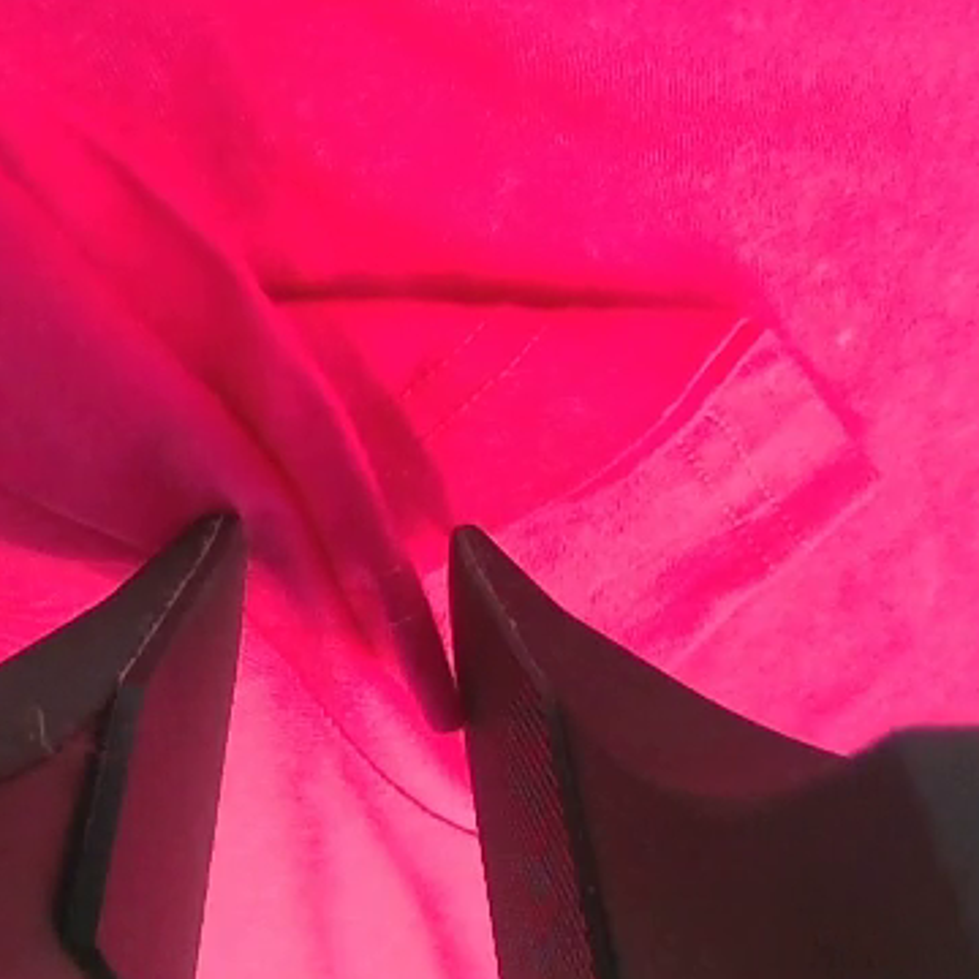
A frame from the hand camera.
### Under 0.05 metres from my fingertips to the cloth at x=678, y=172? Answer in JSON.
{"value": false}

